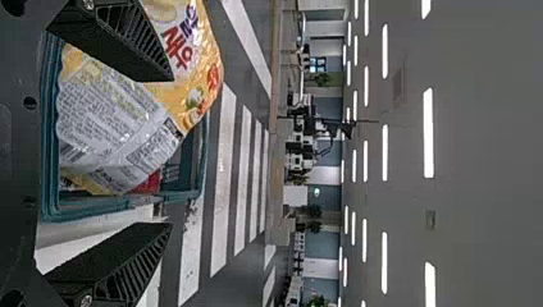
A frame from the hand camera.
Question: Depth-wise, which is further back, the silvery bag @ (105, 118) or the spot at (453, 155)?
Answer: The spot at (453, 155)

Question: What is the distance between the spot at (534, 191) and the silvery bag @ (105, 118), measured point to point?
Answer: Approximately 274.9 centimetres

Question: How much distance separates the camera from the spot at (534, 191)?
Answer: Approximately 202.1 centimetres

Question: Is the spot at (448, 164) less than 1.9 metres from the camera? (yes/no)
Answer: No

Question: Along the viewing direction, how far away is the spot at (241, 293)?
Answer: Approximately 440.4 centimetres

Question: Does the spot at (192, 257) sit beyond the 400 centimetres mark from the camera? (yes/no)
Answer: No

